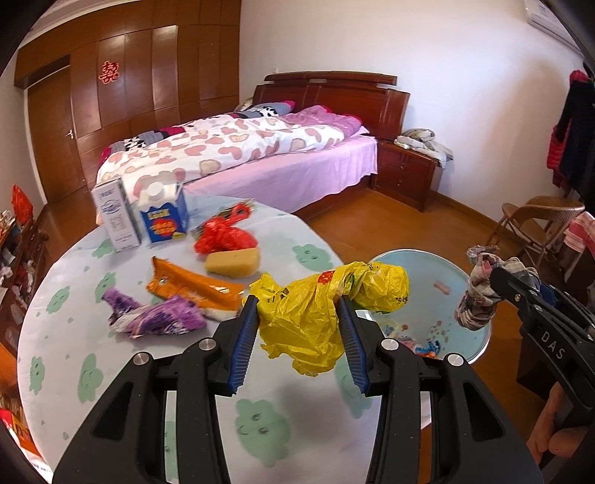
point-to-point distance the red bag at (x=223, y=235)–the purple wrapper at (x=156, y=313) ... 14.7 centimeters
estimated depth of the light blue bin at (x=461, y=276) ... 31.8 centimeters
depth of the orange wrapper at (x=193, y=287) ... 25.5 centimeters
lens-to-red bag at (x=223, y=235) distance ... 31.4 centimeters
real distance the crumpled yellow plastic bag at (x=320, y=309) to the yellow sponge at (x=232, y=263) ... 19.3 centimeters
